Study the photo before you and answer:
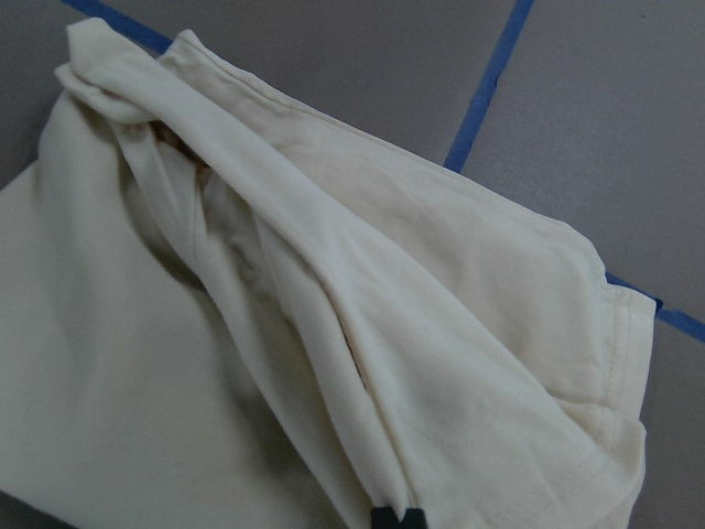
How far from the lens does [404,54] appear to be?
28.3cm

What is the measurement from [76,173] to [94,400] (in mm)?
95

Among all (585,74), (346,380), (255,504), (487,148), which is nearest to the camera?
(346,380)

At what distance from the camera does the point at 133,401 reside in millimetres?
209

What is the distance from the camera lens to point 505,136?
0.922 feet

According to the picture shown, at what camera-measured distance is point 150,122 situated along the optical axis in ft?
0.711

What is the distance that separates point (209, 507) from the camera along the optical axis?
0.665 ft

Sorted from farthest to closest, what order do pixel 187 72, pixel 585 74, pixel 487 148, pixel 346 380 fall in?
1. pixel 585 74
2. pixel 487 148
3. pixel 187 72
4. pixel 346 380

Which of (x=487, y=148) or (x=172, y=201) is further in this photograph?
(x=487, y=148)

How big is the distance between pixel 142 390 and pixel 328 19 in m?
0.212

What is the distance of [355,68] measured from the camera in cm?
27.4

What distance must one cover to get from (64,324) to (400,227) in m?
0.150

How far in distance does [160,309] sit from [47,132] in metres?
0.092

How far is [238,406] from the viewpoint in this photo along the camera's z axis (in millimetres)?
213

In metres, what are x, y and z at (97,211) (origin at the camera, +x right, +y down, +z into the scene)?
(-0.110, -0.022, 0.219)

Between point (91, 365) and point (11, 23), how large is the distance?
171 mm

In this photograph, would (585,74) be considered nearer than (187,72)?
No

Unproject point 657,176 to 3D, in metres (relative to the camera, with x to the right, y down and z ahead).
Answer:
(0.175, -0.050, 0.294)

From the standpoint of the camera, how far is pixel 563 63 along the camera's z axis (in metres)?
0.304

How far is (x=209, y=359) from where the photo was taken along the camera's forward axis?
214 mm

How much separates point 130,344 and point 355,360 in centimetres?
9.5

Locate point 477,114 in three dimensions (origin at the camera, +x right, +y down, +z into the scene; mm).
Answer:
(68, -82, 281)

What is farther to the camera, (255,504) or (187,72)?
(187,72)
